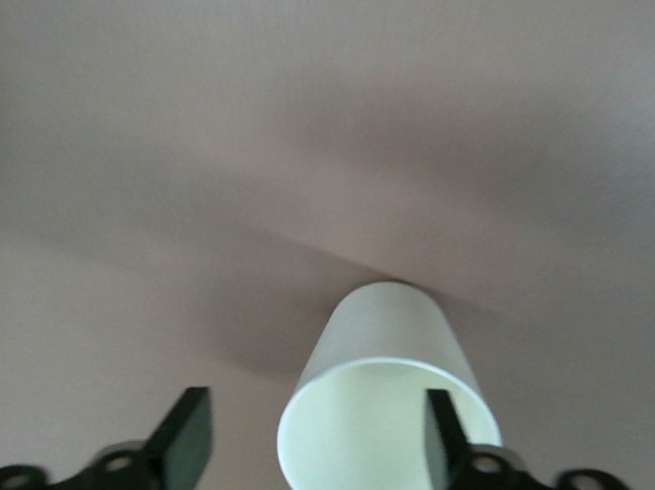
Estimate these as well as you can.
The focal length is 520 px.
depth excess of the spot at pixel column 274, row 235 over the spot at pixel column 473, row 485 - 13.0 centimeters
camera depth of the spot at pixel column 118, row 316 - 26.1 centimeters
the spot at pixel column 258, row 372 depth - 26.4 centimeters
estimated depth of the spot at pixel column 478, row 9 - 19.5 centimeters
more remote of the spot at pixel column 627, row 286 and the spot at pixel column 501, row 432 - the spot at pixel column 501, row 432
